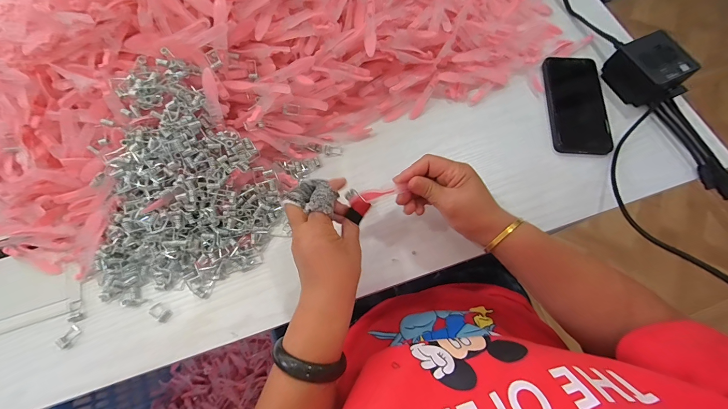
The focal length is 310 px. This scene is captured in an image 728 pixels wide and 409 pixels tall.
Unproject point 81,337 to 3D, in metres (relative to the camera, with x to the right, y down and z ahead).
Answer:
(-0.329, 0.155, 0.363)

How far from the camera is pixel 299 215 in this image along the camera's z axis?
0.990 feet

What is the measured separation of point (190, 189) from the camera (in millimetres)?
357

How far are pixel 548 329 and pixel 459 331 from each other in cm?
16.8

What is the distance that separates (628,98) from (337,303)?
0.509 m

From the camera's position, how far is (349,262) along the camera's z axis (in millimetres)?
298

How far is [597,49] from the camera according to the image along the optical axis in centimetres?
49.6

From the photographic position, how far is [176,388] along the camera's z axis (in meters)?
0.901

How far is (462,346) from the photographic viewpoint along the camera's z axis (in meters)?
0.297

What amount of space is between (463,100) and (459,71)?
0.138 feet

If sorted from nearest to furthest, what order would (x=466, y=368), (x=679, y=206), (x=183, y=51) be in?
(x=466, y=368) < (x=183, y=51) < (x=679, y=206)

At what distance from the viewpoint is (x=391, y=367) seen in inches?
11.63

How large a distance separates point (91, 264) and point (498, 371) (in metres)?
0.465

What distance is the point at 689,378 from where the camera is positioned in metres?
0.226

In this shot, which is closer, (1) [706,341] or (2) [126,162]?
(1) [706,341]

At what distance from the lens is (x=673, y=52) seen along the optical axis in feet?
1.389

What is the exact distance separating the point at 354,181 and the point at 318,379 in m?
0.235

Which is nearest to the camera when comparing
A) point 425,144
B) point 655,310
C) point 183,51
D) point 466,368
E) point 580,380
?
point 580,380

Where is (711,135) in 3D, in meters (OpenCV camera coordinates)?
(0.481, -0.095, 0.432)

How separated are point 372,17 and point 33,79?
414 millimetres

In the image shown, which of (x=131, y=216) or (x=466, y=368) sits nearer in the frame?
(x=466, y=368)

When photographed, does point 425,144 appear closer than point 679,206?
Yes

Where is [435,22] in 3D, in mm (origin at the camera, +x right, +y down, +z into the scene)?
(99, -253, 433)
